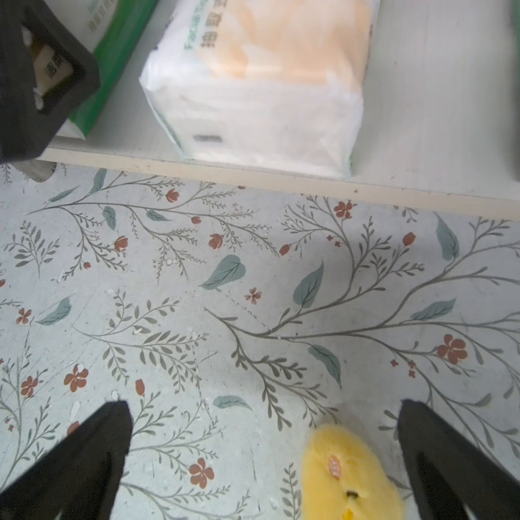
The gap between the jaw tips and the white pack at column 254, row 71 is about 4.4 inches.
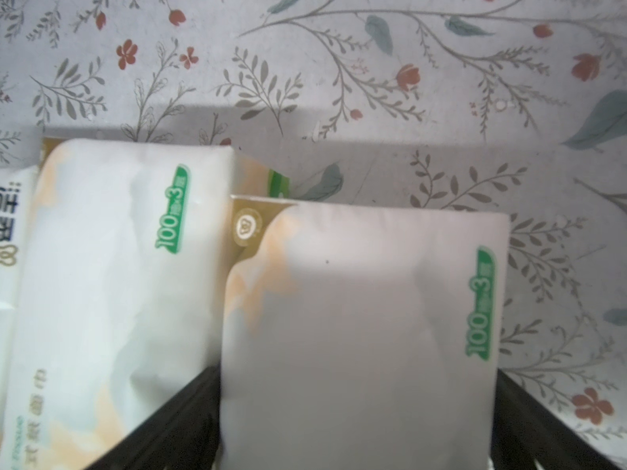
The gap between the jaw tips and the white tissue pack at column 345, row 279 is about 1.7 inches.
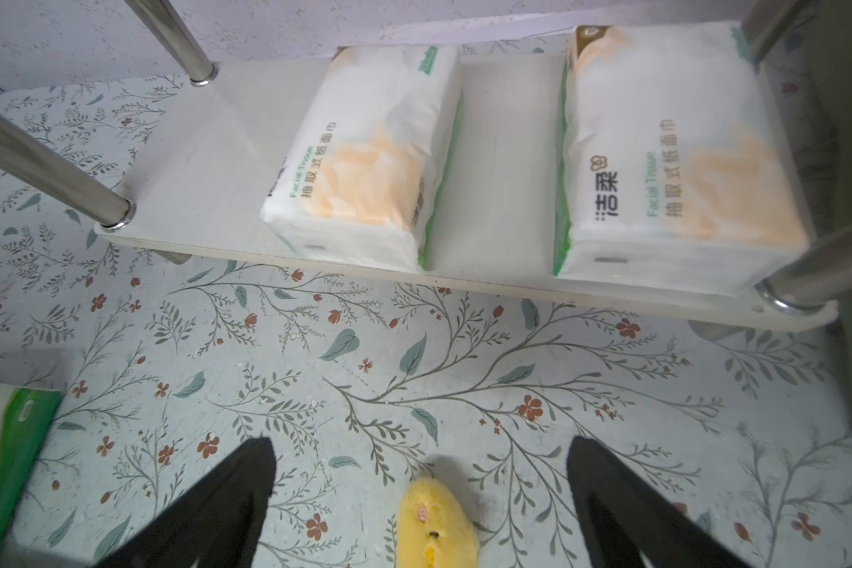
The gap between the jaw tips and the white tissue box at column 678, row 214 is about 5.4 inches.
